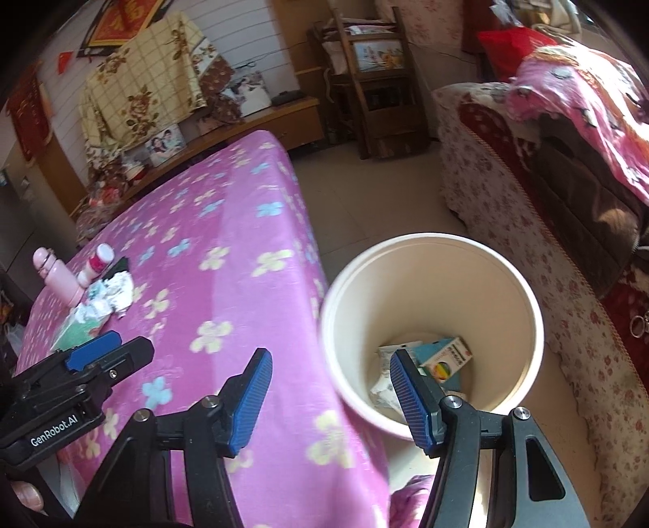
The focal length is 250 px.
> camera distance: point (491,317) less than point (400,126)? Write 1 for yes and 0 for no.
1
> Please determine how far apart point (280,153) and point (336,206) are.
0.537 m
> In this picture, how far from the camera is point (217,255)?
0.270 m
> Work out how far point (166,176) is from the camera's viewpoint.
1.175 m
